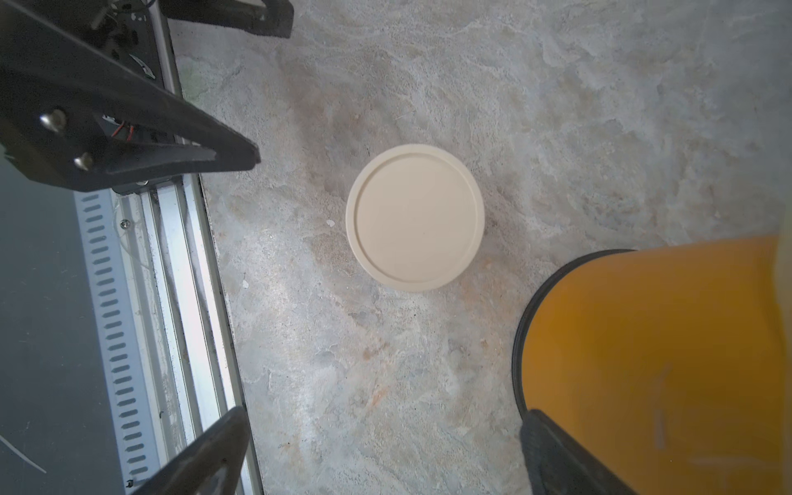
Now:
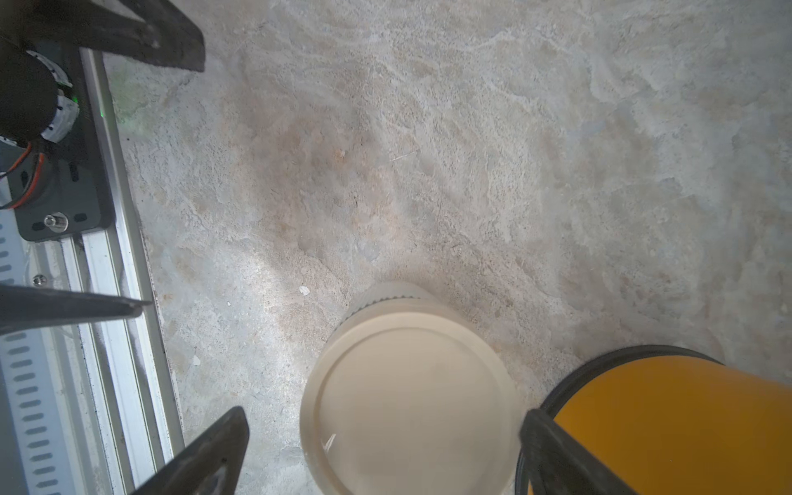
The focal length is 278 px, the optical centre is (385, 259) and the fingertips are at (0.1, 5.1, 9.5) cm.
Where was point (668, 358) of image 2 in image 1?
[623, 252]
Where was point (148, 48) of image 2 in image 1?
[257, 20]
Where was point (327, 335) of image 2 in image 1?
[348, 249]
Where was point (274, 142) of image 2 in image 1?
[304, 112]
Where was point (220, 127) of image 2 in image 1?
[263, 103]
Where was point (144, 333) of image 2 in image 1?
[203, 264]
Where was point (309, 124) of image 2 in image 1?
[330, 97]
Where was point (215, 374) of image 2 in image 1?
[261, 294]
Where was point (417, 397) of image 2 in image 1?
[420, 204]
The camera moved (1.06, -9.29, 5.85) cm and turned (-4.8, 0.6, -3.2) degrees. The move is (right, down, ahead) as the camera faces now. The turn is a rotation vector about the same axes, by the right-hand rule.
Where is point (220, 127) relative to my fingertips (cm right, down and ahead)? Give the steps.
In image 1: (263, 103)
Lens distortion: small, but non-square pixels can throw off triangulation
Depth: about 24.5 cm
Right of the camera: about -14.5 cm
Down from the camera: about -10.9 cm
From the fingertips = (right, down, depth) - fingertips = (-14.5, -10.9, 24.5) - (0.1, 5.1, 9.5) = (-14.6, -16.0, 15.0) cm
Would the fingertips close on that exact spot? no
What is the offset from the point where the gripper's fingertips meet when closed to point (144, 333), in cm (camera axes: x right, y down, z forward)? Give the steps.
In image 1: (203, 264)
Lens distortion: small
Corrected for the turn = (203, 264) rotated by (4.8, -0.6, 3.2) degrees = (199, 230)
Shift in y = 230 - 333 = -103 px
Pixels from centre = 230 - 259 = -29 px
Depth = (focal length * move down - pixels from centre * move ahead) / shift = (278 * (-9.29) - (-29) * 5.85) / (-103) = (-2582.62 - (-169.65)) / (-103) = -2412.97 / (-103) = 23.4 cm
Right of the camera: about -20.4 cm
Down from the camera: about 5.7 cm
From the fingertips = (right, down, depth) - fingertips = (-20.4, 5.7, 23.4) - (0.1, 5.1, 9.5) = (-20.5, 0.6, 13.9) cm
Would the fingertips close on that exact spot? no
